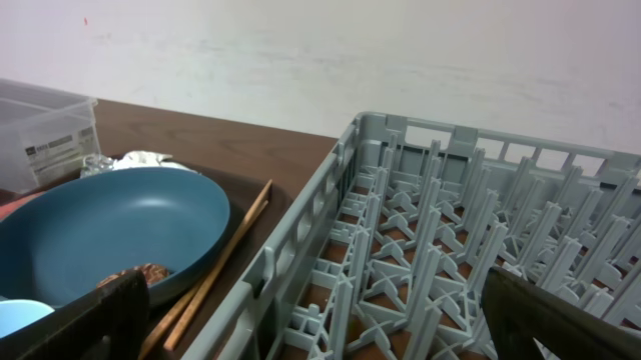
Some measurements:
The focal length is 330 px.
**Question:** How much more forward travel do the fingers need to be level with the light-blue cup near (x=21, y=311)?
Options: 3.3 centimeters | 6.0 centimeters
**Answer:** 6.0 centimeters

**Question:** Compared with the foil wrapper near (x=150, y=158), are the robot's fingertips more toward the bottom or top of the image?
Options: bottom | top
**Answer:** bottom

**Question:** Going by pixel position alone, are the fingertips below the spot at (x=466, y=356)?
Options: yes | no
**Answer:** no

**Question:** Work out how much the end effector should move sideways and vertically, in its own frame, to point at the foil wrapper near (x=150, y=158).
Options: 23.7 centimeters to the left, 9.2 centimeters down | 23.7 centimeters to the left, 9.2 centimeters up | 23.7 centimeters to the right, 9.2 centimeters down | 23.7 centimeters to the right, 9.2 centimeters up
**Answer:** 23.7 centimeters to the left, 9.2 centimeters down

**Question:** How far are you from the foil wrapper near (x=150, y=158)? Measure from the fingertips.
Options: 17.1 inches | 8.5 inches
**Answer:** 17.1 inches

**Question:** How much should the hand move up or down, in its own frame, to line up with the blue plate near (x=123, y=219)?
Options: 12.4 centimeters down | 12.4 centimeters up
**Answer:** 12.4 centimeters down

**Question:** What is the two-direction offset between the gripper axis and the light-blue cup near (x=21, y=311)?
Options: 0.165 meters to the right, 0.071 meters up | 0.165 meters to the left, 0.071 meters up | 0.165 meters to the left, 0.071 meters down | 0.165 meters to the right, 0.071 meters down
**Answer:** 0.165 meters to the left, 0.071 meters down

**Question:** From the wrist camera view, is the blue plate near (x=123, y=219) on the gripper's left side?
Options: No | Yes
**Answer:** Yes

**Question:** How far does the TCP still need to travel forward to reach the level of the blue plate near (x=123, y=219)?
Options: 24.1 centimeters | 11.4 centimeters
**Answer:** 24.1 centimeters

